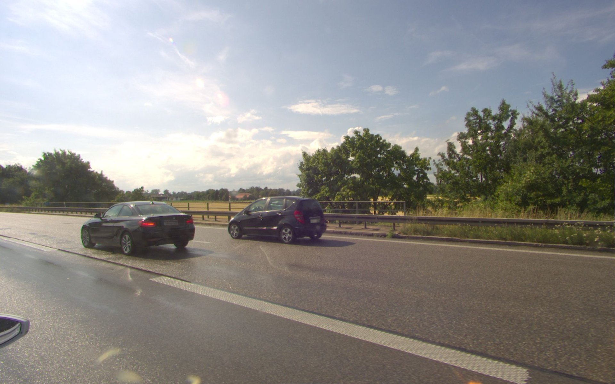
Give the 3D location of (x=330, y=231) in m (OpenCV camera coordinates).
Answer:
(0.77, 1.10, 10.63)

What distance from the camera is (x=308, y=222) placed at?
32.7 ft

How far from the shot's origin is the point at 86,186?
5067 centimetres

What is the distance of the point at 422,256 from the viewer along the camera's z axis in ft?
26.0

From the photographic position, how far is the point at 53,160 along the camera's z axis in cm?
4718

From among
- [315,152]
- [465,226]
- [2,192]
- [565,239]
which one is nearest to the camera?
[565,239]

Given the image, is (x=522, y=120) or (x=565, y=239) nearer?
(x=565, y=239)

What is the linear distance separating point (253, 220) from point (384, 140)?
1580 cm

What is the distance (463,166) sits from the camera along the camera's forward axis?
656 inches

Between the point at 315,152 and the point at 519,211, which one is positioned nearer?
the point at 519,211

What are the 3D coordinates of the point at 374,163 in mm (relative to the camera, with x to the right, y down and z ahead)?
(5465, -2730, 25707)

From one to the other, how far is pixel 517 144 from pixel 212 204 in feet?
60.8

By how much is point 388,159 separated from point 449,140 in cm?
505

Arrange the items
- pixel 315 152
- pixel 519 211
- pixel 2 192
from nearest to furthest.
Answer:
pixel 519 211, pixel 315 152, pixel 2 192

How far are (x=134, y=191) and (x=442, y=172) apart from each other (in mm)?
44989

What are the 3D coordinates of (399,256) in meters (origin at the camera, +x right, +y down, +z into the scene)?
(2.36, 1.45, 8.12)

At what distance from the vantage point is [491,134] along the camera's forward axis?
18.8m

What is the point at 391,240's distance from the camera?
441 inches

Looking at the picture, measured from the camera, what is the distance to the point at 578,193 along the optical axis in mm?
13520

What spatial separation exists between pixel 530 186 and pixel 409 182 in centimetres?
935

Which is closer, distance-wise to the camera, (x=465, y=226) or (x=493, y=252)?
(x=493, y=252)

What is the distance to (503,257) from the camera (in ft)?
25.7

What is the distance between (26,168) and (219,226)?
2909 inches
